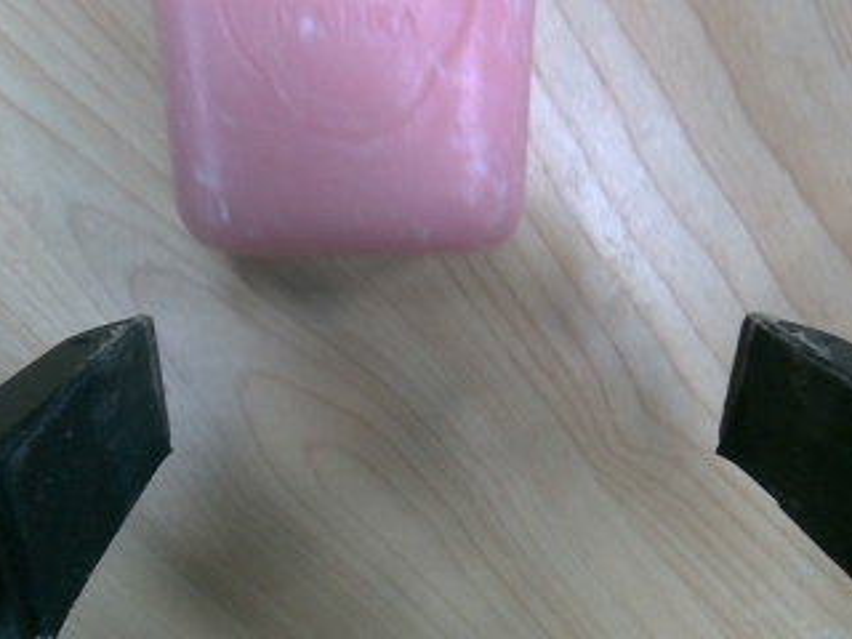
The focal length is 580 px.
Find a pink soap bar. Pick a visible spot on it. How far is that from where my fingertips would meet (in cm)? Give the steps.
Where the fingertips would meet: pixel (457, 352), depth ≈ 11.2 cm
Pink soap bar: pixel (347, 99), depth ≈ 7.4 cm
Ahead = object depth − fingertip depth = 7.4 − 11.2 = -3.8 cm
Right of the fingertips ≈ -1.7 cm
Down from the fingertips ≈ -3.4 cm
Total distance = √(ahead² + right² + down²) = √((-3.8)² + (-1.7)² + (-3.4)²) = 5.4 cm
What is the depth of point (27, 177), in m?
0.103
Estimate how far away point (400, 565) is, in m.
0.139
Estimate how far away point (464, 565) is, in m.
0.141
